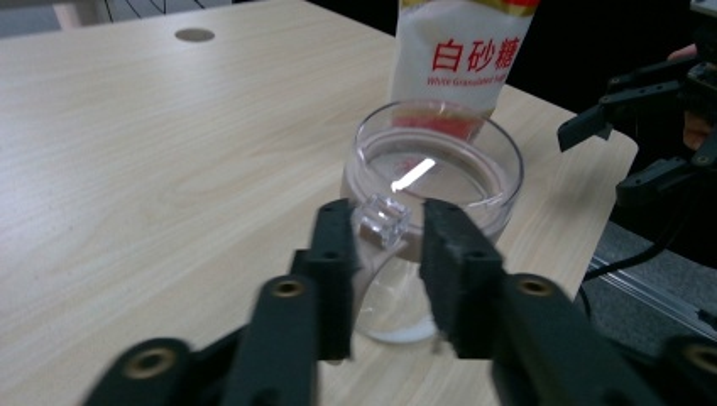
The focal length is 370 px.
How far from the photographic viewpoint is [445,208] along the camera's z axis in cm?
10.6

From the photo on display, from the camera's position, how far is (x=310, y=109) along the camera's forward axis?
377mm

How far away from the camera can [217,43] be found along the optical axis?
0.461 meters

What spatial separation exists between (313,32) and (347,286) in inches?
21.08

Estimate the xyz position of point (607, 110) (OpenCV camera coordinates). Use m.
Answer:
(0.205, -0.076, 0.299)

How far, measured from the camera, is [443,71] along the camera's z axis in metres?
0.254

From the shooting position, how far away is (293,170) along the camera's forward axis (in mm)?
301

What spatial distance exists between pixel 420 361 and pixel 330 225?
140mm

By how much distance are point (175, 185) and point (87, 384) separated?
0.460ft

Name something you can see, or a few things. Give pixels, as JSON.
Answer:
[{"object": "jar", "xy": [435, 181]}]

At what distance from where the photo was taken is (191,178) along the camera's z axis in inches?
10.84

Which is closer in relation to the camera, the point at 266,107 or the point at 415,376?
the point at 415,376

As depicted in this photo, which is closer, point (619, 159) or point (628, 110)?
point (628, 110)

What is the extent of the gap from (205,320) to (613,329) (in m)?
1.222

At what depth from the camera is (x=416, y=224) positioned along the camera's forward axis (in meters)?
0.129

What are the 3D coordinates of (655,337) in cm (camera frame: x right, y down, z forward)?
(85.6, 38.8, 105.2)

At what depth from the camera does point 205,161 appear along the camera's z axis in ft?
0.957

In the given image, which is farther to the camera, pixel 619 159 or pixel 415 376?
pixel 619 159
